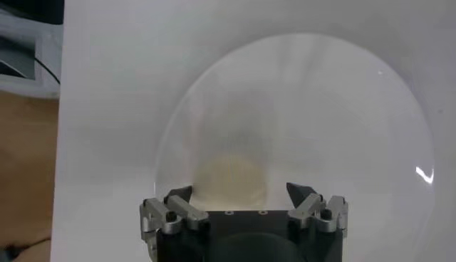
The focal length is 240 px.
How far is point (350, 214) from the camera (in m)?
0.281
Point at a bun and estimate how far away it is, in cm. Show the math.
Location: (241, 192)
Endpoints: (194, 182), (266, 182)
Size in the image = 266 - 194 = 72 px
Real size ~ 7.9 cm
Depth = focal length * real size / size in the image = 240 * 7.9 / 72 = 26.3 cm
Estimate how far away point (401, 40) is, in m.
0.278
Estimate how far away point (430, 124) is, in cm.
29.0
